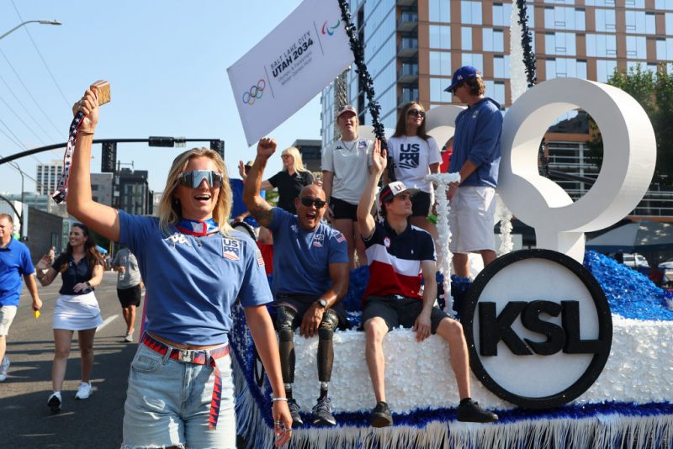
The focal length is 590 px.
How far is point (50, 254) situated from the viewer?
5938 mm

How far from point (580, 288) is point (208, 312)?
9.57 ft

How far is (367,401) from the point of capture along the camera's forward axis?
3695 mm

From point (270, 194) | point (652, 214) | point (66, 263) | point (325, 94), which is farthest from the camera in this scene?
point (325, 94)

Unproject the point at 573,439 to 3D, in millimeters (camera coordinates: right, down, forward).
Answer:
(1545, 1403, 3871)

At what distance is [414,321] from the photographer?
393 cm

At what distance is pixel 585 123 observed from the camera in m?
50.3

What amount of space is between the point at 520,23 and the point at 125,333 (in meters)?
8.35

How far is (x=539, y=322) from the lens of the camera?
13.4 ft

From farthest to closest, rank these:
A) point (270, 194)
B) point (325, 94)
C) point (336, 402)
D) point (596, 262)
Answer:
point (325, 94), point (270, 194), point (596, 262), point (336, 402)

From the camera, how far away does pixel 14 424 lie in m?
5.03

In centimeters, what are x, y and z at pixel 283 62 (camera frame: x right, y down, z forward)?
(-62, -188, 687)

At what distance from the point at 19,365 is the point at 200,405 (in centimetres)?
670

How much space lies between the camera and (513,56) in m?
6.65

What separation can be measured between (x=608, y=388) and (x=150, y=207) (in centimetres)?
7057

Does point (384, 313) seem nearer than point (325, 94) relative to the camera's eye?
Yes

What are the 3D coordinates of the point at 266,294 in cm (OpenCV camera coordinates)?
(-30, 30, 251)

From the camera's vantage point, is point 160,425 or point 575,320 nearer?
point 160,425

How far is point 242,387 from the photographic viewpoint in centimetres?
475

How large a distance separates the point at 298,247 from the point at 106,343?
22.2 ft

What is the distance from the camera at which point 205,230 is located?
2.40 metres

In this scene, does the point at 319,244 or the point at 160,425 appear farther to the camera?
the point at 319,244

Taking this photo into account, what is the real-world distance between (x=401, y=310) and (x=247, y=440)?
4.50 feet
